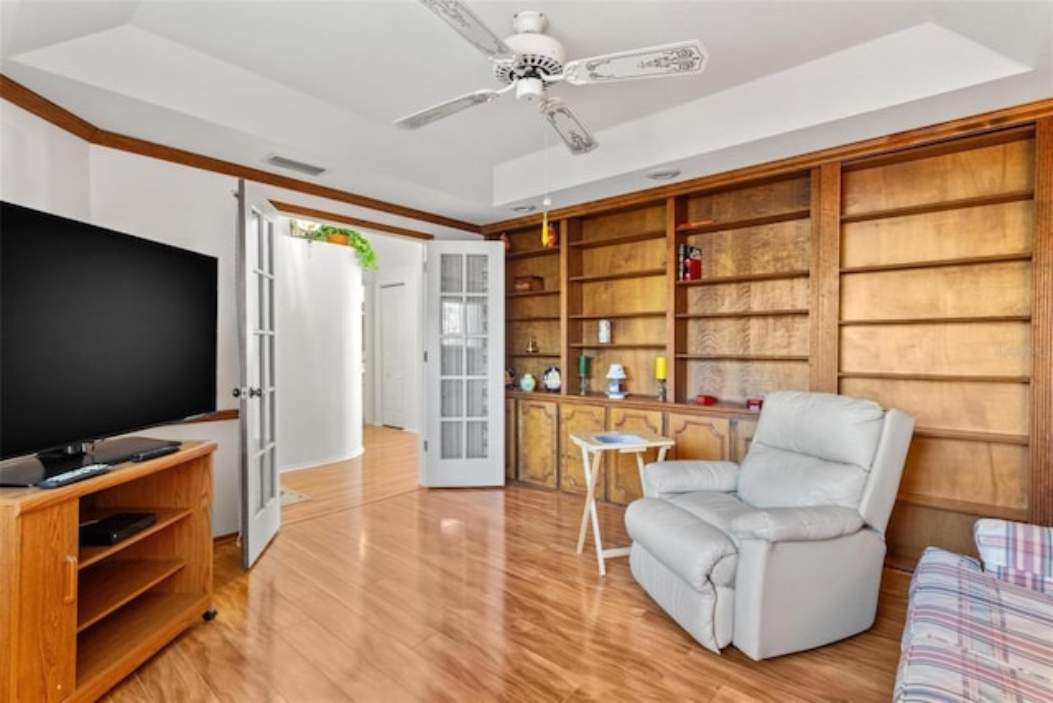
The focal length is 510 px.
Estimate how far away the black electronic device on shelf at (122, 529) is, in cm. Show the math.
Edge pixels: (79, 540), (155, 515)
Real size across the line of sight ≈ 30.8 cm
Size in the image = sqrt((155 - 79)^2 + (540 - 515)^2) = 80 px
Distance = focal length * real size / size in the image = 510 * 30.8 / 80 = 196.3 cm
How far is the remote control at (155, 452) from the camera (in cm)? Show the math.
Edge pixels: (130, 460), (180, 446)
Real size across the line of sight ≈ 21.0 cm
Size in the image = sqrt((180 - 130)^2 + (460 - 446)^2) = 52 px
Distance = focal length * real size / size in the image = 510 * 21.0 / 52 = 206.0 cm
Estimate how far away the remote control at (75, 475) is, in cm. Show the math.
Edge pixels: (38, 487), (110, 465)
Real size across the line of sight ≈ 24.9 cm
Size in the image = sqrt((110 - 38)^2 + (487 - 465)^2) = 75 px
Distance = focal length * real size / size in the image = 510 * 24.9 / 75 = 169.3 cm
